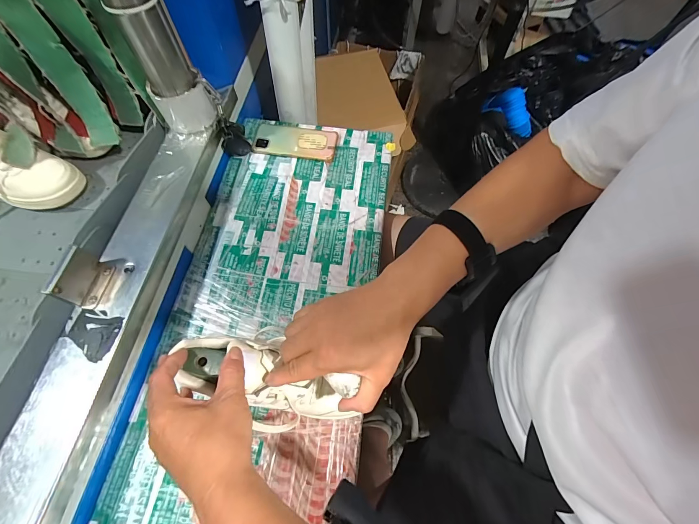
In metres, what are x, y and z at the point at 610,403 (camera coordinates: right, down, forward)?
(0.207, 0.112, 0.255)

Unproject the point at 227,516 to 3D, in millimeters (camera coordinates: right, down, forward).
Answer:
(-89, 184, 232)

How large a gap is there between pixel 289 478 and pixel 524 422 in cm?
29.5

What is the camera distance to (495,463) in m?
0.381

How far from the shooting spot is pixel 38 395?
1.259ft

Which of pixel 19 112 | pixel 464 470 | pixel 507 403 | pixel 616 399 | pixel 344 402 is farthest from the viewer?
pixel 19 112

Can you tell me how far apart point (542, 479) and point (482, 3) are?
8.534ft

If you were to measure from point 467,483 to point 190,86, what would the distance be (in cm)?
70.8

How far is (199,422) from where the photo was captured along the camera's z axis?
0.279m

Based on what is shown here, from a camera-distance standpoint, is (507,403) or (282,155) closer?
(507,403)

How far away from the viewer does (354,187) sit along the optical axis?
61.6 centimetres

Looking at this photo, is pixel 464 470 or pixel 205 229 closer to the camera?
pixel 464 470

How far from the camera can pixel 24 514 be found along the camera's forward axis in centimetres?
33.6

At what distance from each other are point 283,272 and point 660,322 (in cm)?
45.5

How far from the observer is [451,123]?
1.333 metres

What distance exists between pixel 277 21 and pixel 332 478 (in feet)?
2.322

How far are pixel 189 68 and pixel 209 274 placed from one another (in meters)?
0.331

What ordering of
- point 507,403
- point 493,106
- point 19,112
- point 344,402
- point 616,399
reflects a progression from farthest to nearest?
point 493,106 > point 19,112 > point 507,403 > point 344,402 > point 616,399

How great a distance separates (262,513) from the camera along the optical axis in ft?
0.769

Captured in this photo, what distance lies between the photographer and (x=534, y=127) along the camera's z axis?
123.9 cm

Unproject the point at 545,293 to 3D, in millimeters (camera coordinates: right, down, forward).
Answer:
(201, 32, 331)

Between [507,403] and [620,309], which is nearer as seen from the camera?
[620,309]

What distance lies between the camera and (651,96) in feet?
0.819
